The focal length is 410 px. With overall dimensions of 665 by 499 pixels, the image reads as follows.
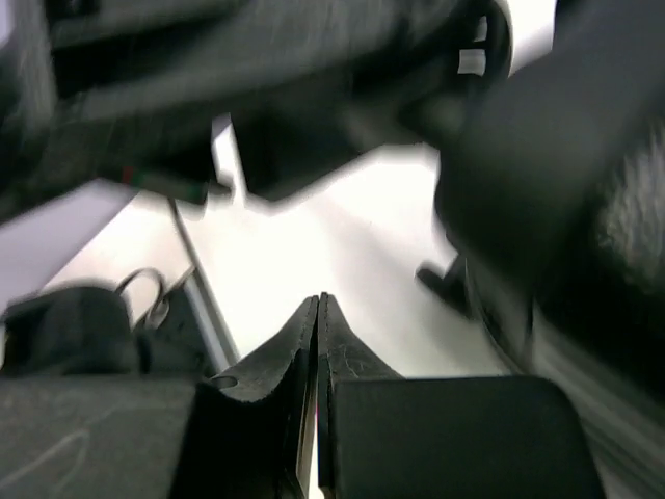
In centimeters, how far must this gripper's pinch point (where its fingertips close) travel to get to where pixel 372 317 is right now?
16.5

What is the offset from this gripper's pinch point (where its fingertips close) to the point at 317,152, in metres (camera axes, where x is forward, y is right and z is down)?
(0.004, -0.001, -0.057)

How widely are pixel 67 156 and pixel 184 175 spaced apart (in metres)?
0.047

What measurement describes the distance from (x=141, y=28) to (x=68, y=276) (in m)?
0.534

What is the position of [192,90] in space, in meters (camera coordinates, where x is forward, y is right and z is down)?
(0.101, -0.035, -0.040)

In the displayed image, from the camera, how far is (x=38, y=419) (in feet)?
0.103

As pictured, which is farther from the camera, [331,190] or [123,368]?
[331,190]

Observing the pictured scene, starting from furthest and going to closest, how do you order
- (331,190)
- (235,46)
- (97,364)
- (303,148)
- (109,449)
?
1. (331,190)
2. (97,364)
3. (303,148)
4. (235,46)
5. (109,449)

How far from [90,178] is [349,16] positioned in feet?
0.261

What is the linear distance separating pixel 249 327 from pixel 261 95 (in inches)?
11.35

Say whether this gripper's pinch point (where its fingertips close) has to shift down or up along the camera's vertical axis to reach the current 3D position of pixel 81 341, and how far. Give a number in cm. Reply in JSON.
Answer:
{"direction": "down", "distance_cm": 3.7}

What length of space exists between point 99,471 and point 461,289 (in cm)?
25.1

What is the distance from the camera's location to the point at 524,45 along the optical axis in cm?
33.5

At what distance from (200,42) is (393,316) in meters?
0.234

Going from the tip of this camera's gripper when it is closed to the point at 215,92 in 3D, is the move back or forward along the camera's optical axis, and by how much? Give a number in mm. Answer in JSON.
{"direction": "back", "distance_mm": 49}

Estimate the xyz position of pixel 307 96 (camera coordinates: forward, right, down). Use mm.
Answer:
(101, -7, -39)

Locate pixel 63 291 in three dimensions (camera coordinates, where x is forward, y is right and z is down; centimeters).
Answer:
(28.7, -19.1, 2.8)

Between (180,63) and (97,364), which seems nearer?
(180,63)

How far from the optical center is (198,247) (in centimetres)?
44.1

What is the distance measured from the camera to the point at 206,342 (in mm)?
374

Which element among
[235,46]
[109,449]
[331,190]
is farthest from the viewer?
[331,190]

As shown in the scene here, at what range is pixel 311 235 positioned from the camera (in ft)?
1.219

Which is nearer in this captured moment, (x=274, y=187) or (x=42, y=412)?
(x=42, y=412)

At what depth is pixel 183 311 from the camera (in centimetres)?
40.5

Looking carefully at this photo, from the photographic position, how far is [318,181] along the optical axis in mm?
158

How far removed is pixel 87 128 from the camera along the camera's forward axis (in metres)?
0.099

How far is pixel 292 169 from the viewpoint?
0.157 m
